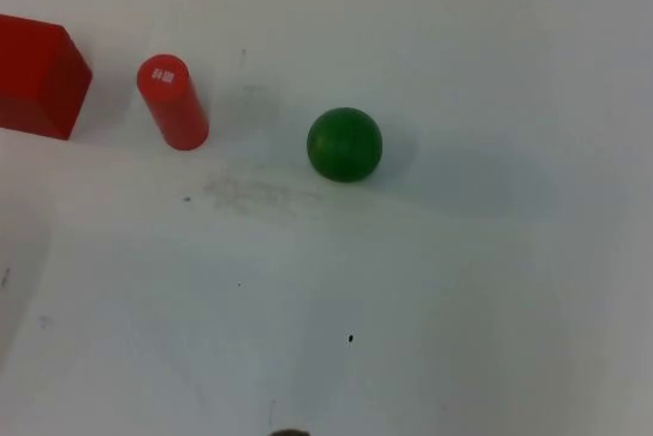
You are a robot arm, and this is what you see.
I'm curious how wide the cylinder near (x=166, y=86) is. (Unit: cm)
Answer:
2.7 centimetres
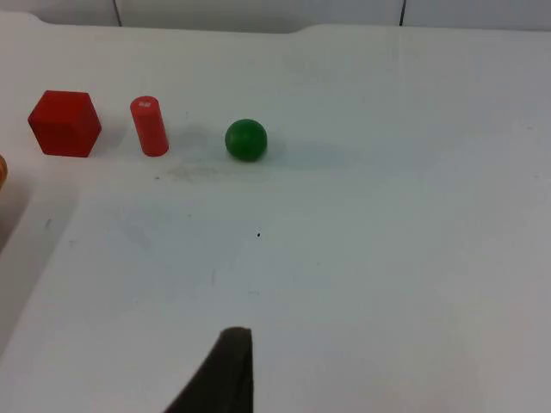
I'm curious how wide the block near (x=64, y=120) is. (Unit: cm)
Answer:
7.3 centimetres
